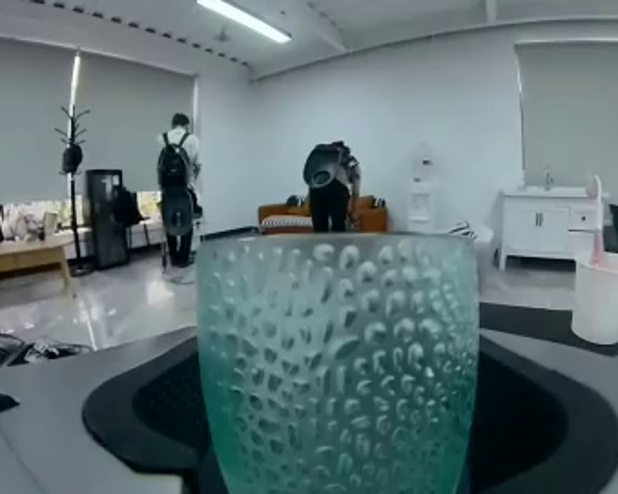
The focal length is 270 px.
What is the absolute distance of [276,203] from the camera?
4454 mm

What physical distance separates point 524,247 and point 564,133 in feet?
4.460

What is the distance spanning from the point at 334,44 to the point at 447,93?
1533mm

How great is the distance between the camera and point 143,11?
2133 millimetres

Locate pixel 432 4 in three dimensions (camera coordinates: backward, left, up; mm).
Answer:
(-2025, -1289, 2540)

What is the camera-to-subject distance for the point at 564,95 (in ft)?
6.236

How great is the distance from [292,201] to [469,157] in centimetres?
258.2

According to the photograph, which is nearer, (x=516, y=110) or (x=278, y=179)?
(x=516, y=110)

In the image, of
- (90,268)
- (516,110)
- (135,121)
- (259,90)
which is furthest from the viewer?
(259,90)

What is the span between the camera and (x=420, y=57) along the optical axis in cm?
264.0

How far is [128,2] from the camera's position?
1.923 m

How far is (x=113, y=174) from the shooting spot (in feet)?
8.245

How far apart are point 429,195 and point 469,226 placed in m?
0.687

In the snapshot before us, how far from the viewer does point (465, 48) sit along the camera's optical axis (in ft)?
7.614

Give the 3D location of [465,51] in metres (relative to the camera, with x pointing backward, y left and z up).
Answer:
(-2.333, -1.791, 2.194)

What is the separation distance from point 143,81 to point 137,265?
2.338 m

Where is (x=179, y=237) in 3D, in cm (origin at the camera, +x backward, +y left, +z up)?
(-305.1, 148.0, 7.1)

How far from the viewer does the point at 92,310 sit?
72.53 inches

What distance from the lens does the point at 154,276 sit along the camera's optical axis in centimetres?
260.1

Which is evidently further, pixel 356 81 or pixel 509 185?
pixel 356 81

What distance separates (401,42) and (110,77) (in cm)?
370.2

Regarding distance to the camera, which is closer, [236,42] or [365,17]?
[365,17]

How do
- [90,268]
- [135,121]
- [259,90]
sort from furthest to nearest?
[259,90], [135,121], [90,268]
